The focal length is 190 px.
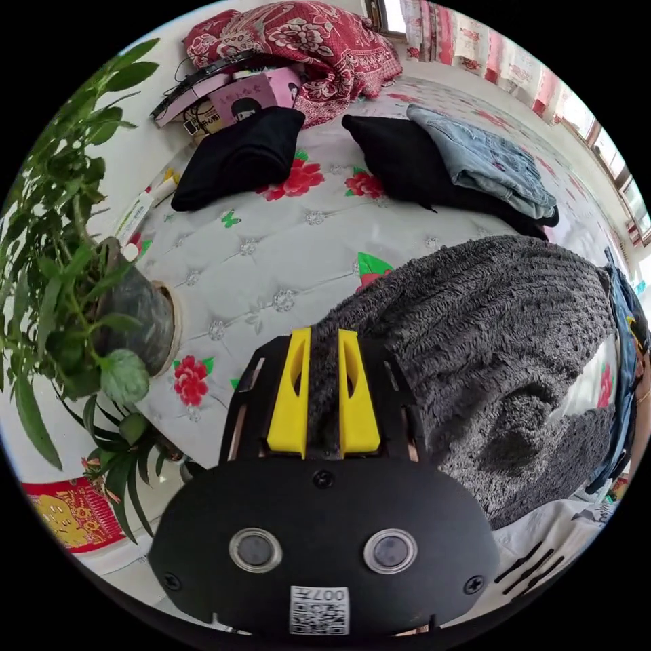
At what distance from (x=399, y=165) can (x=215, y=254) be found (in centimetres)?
32.1

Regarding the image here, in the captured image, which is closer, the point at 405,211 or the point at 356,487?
the point at 356,487

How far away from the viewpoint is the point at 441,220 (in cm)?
24.3

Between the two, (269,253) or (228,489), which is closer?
(228,489)

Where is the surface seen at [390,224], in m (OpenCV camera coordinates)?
(0.095, -0.158, 0.250)

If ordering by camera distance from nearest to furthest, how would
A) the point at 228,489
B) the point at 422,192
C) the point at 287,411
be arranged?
the point at 228,489 < the point at 287,411 < the point at 422,192

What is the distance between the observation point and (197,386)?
0.241 m

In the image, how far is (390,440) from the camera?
0.061 m

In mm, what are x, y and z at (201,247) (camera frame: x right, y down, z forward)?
(-233, -153, 287)

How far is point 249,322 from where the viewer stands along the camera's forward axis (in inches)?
9.78

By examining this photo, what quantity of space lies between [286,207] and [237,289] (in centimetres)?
15.8

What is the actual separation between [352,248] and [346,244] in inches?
0.46

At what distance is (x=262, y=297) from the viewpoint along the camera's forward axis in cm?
25.2

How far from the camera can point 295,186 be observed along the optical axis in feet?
0.926

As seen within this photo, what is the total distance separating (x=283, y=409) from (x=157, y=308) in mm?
270

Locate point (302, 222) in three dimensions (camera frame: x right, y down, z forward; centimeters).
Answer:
(-3.7, -16.5, 26.5)

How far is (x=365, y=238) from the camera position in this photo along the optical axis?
250mm

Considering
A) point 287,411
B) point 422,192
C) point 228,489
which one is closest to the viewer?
point 228,489

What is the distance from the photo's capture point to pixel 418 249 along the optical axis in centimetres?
23.9

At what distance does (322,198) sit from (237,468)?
344mm

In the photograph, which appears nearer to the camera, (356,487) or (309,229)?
(356,487)

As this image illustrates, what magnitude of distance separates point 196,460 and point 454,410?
38.0 cm

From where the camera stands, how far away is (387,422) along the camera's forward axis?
67 mm
